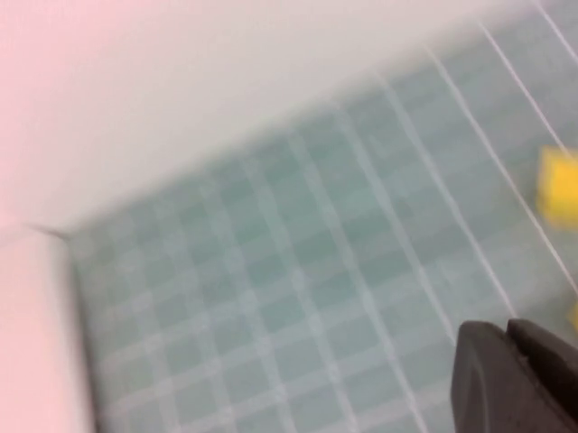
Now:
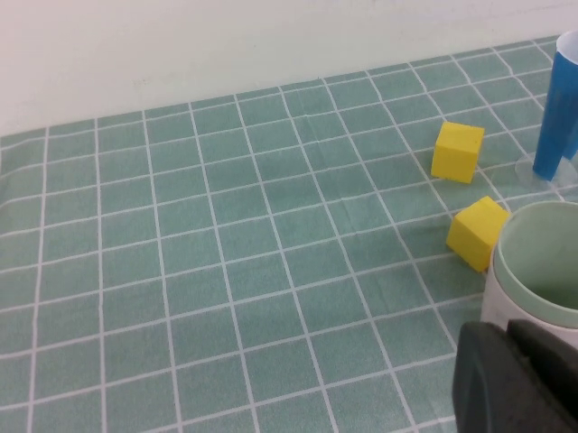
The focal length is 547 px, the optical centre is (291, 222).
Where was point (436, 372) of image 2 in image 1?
out of view
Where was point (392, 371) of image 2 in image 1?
out of view
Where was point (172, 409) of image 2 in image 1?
out of view
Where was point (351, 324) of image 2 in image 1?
out of view
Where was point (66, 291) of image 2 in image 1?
[193, 416]
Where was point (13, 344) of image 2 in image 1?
out of view
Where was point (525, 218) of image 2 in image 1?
out of view
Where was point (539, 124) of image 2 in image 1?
out of view
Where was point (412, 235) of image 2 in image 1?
[530, 316]
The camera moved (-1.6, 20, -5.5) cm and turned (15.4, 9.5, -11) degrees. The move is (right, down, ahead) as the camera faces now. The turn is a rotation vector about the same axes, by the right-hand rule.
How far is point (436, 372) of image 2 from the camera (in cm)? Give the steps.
Same point in image 1: out of view, so can't triangulate
Estimated depth ≈ 38.2 cm
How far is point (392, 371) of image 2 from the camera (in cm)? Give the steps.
Same point in image 1: out of view, so can't triangulate
Estimated depth ≈ 38.3 cm
